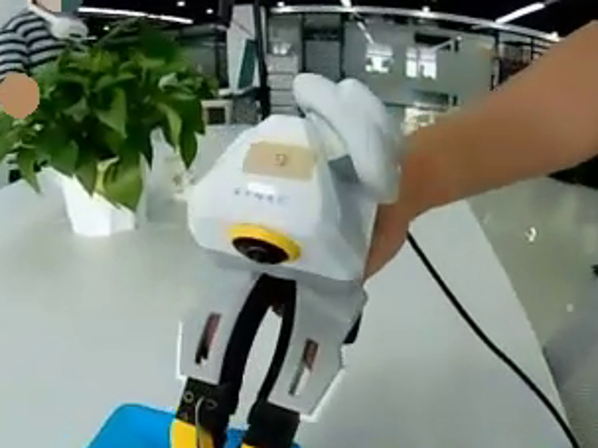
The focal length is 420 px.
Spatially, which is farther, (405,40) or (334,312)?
(405,40)

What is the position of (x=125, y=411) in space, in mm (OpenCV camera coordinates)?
(-107, 116, 225)

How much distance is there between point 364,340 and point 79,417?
0.27 meters

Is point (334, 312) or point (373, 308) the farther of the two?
point (373, 308)

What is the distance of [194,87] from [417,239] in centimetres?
40.3

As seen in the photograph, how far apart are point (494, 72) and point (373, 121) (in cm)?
648.4

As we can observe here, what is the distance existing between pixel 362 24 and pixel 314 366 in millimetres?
6363

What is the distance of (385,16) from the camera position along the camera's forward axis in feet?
18.25

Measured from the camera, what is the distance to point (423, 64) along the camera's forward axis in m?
5.71

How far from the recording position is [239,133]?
5.121 ft

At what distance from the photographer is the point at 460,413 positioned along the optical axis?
0.979ft

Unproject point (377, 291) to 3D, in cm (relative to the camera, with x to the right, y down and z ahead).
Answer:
(9.4, 7.6, 48.0)

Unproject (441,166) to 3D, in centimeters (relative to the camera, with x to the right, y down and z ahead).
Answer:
(8.7, -3.6, 24.5)

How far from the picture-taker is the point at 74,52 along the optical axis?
1.794 ft

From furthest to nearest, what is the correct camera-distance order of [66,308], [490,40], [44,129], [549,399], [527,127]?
1. [490,40]
2. [44,129]
3. [66,308]
4. [549,399]
5. [527,127]

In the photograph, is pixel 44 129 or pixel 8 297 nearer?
pixel 8 297

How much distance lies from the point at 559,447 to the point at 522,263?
2.55 m

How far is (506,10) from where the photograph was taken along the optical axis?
5.09 meters

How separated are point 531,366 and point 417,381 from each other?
13.1 cm

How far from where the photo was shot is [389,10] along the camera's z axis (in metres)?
5.54

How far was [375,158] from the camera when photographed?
14.8 centimetres

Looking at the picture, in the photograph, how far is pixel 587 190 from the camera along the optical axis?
14.612 feet

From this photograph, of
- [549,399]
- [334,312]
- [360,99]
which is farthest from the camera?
[549,399]
